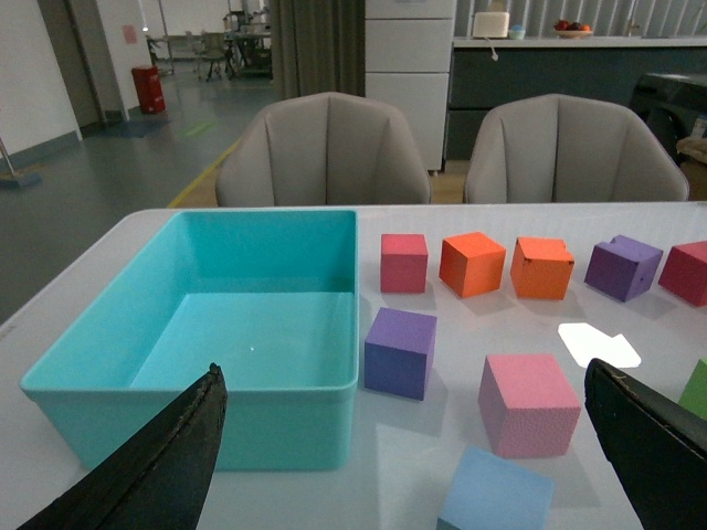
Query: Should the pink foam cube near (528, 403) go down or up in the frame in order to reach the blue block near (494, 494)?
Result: Down
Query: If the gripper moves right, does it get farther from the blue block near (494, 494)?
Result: No
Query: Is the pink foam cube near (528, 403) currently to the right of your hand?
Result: Yes
